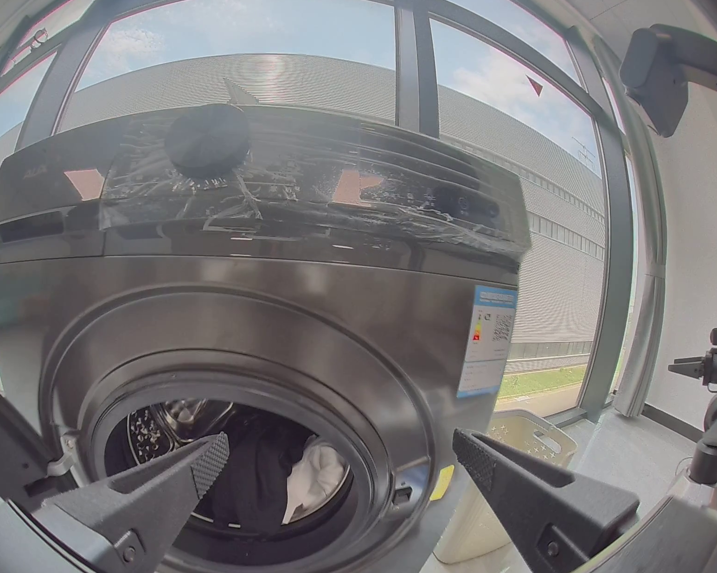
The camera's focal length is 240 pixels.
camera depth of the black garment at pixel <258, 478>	0.271 meters
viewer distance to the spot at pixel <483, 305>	0.232 meters
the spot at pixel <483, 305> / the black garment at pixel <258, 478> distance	0.381 meters
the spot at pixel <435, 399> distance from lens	0.227 meters
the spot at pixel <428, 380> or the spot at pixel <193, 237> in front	the spot at pixel <193, 237>
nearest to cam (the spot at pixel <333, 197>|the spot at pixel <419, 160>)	the spot at pixel <333, 197>
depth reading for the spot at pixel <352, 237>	0.184 meters
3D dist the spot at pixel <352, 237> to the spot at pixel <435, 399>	0.178 meters
